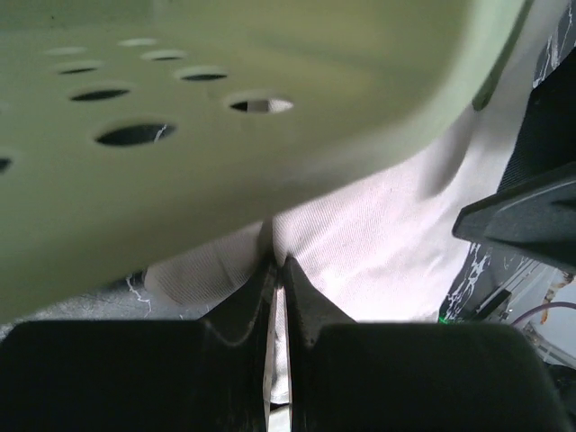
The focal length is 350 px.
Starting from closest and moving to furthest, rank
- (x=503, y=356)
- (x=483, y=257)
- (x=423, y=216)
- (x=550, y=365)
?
(x=503, y=356) → (x=423, y=216) → (x=483, y=257) → (x=550, y=365)

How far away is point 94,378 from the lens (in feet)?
0.101

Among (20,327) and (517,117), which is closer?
(20,327)

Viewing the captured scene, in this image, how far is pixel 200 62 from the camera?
2.37 inches

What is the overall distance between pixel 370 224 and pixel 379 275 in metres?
0.044

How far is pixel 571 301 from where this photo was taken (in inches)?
24.14

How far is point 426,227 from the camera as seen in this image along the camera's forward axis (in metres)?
0.181

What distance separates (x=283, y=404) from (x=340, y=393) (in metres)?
0.197

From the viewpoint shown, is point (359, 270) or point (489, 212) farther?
point (359, 270)

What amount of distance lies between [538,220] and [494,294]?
0.365 meters

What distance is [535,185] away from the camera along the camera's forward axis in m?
0.135

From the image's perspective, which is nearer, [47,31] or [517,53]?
[47,31]

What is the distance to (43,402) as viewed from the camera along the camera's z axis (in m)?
0.030

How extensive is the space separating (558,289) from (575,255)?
2.031ft

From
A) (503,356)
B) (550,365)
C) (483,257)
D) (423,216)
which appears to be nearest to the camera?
(503,356)

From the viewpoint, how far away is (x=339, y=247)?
15.9cm

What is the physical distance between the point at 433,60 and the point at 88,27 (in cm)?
8.0

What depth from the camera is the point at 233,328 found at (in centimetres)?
7.5

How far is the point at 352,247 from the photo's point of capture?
0.162m

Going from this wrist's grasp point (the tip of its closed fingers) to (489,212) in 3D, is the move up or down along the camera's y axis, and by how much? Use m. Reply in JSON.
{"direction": "up", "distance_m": 0.021}

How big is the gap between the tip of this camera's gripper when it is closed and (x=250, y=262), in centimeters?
1.2

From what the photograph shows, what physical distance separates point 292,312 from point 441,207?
0.125 metres

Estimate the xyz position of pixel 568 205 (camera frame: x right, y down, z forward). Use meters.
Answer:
(0.110, -0.005, 0.133)

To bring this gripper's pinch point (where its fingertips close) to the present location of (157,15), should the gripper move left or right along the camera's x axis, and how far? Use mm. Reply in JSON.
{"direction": "left", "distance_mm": 30}

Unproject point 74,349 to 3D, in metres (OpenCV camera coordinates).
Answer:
(-0.019, 0.012, 0.032)

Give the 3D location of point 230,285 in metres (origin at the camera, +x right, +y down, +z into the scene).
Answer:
(-0.022, 0.029, 0.152)

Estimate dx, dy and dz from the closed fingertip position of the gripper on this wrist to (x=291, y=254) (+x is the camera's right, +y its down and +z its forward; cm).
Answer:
(0.5, -0.4, 0.3)
